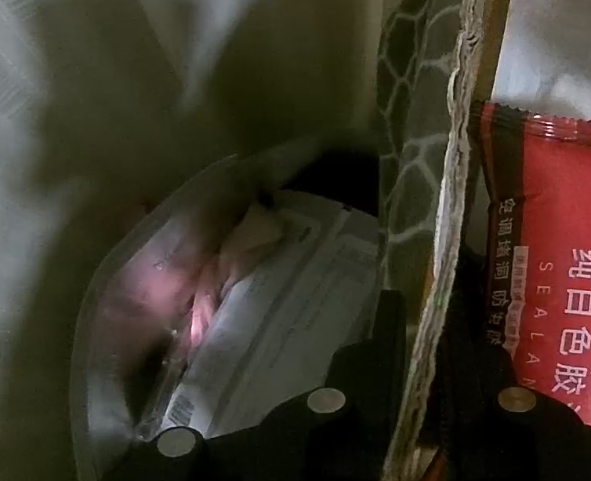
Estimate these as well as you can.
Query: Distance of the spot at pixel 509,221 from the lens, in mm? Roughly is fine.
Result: Approximately 108 millimetres.
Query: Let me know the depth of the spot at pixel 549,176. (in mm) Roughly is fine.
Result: Around 107 millimetres.
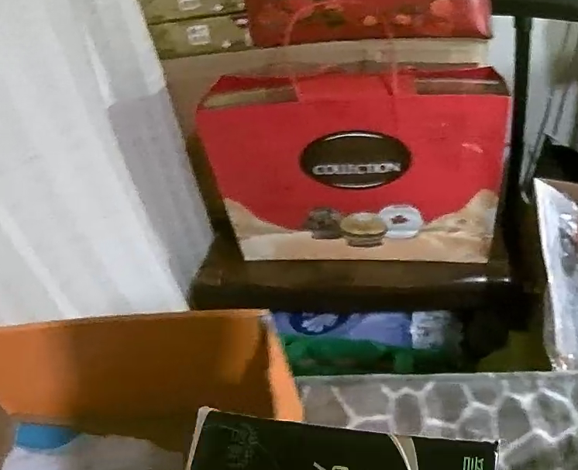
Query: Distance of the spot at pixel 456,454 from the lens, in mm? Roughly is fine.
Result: Approximately 86 millimetres.
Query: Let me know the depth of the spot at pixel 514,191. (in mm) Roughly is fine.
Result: Around 789 millimetres.
